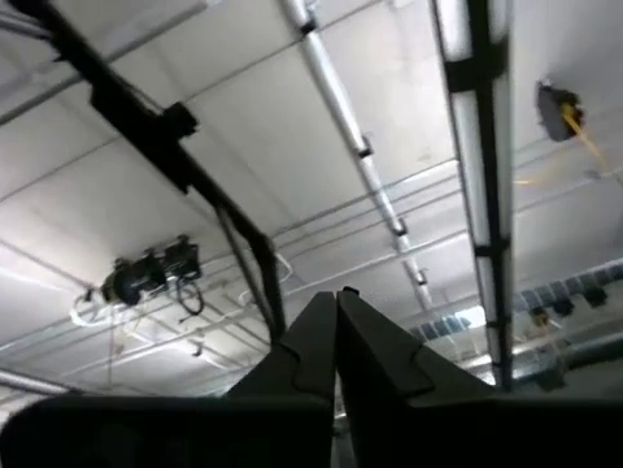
> Depth reading at pixel (587,137)? (in m)
~2.70 metres.
> Depth reading at pixel (157,220)? (in m)
~2.59 metres.
> Depth reading at pixel (158,66)? (in m)
~1.95 metres.
